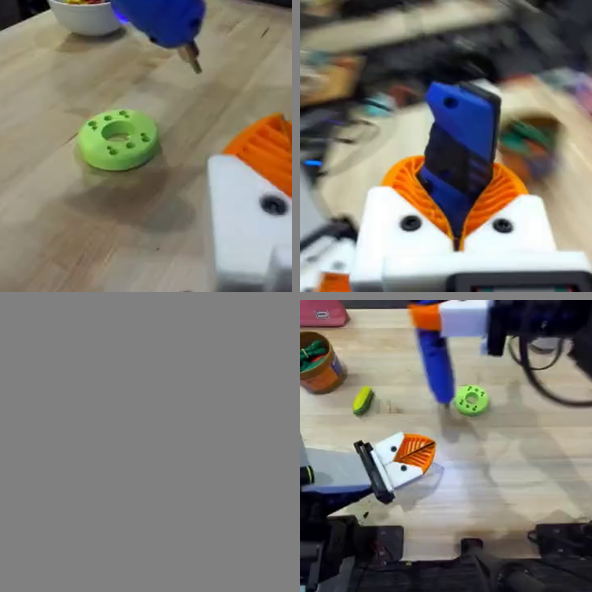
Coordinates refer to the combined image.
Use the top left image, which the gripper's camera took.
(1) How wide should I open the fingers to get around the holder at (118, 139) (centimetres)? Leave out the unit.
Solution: 8.7
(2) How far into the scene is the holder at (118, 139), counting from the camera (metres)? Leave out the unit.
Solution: 0.433
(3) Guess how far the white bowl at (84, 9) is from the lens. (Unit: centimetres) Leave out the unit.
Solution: 58.7
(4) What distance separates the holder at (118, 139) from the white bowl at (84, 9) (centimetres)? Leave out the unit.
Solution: 26.0
